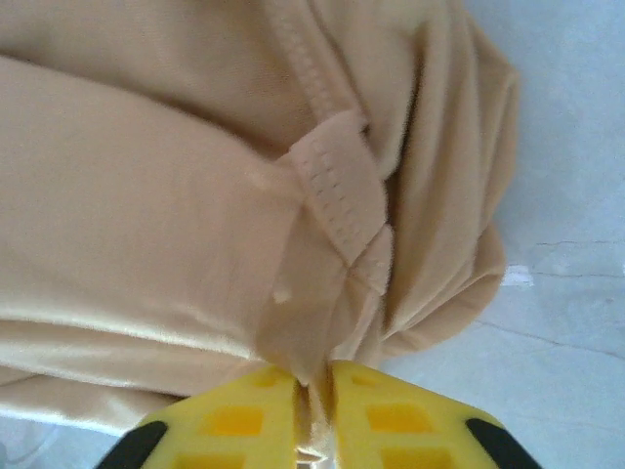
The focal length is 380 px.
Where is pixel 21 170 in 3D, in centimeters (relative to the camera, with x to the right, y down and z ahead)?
(-7.3, -1.7, 9.7)

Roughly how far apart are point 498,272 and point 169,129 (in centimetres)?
9.5

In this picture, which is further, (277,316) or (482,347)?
(482,347)

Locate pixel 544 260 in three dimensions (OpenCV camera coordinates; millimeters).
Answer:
(68, 7, 109)

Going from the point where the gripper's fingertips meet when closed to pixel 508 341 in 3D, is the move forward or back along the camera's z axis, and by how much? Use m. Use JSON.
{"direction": "forward", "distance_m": 0.031}

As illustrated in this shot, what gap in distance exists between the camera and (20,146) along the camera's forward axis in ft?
0.322

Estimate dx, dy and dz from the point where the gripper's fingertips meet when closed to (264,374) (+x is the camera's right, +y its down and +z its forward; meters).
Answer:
(-0.011, -0.006, -0.011)

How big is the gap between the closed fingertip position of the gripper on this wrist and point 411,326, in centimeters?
3.2

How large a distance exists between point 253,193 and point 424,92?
45mm

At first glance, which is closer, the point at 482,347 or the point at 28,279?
the point at 28,279

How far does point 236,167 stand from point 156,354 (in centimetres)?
5.6

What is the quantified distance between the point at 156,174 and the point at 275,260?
0.119 ft

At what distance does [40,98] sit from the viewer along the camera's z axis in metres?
0.099

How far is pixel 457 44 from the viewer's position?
0.086 meters

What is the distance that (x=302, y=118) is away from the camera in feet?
0.311

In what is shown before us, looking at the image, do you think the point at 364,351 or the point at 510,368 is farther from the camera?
the point at 510,368

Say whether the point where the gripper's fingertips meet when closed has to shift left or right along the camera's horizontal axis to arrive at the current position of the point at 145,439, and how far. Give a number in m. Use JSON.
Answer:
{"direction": "left", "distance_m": 0.027}

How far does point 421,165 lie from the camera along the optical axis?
0.089m

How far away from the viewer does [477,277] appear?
0.337 feet

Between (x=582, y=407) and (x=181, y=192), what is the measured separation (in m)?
0.141

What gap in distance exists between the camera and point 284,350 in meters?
0.080

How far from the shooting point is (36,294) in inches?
3.74

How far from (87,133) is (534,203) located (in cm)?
11.8

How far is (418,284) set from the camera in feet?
0.299

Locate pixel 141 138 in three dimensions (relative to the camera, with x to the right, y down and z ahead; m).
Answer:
(-0.041, -0.024, 0.094)
